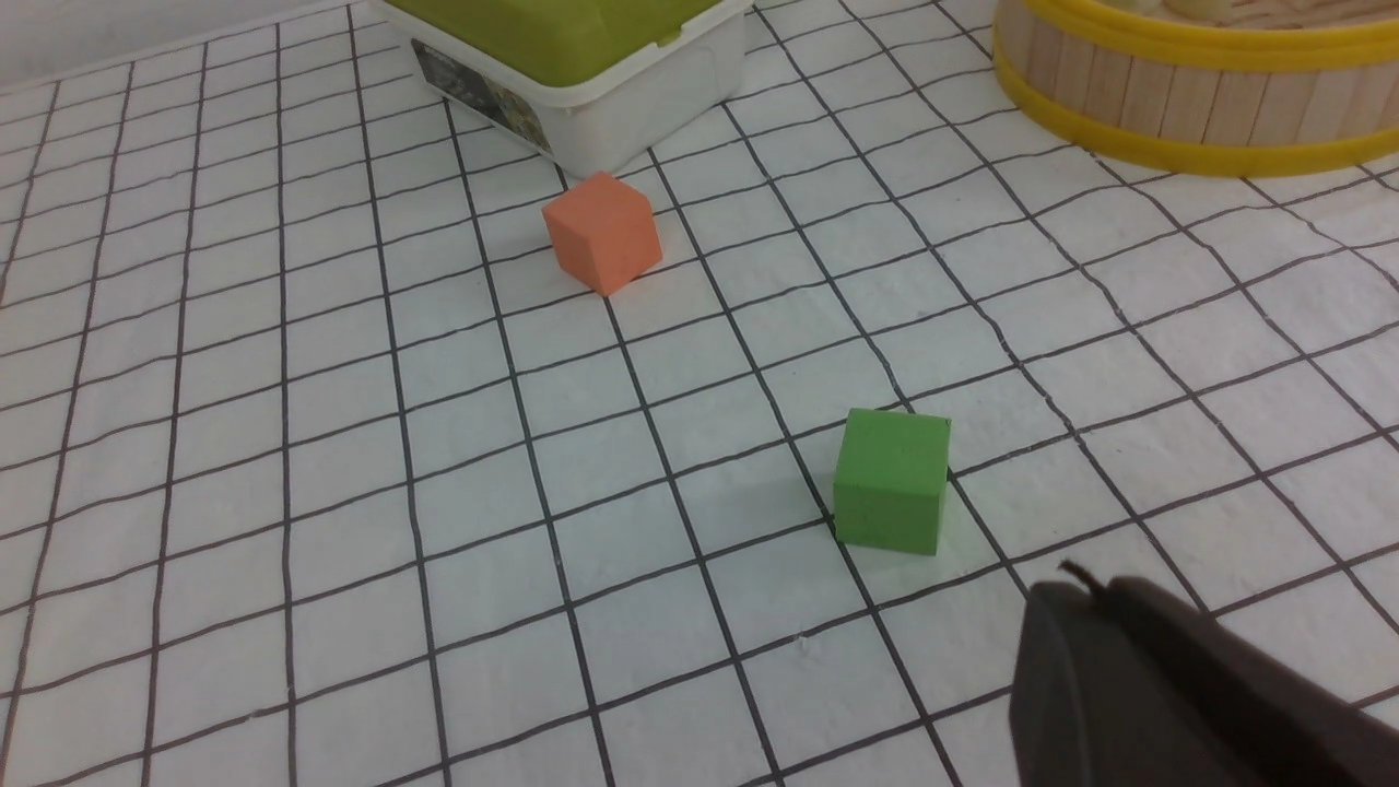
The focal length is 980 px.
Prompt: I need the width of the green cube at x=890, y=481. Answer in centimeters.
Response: 3.6

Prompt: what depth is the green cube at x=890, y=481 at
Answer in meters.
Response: 0.320

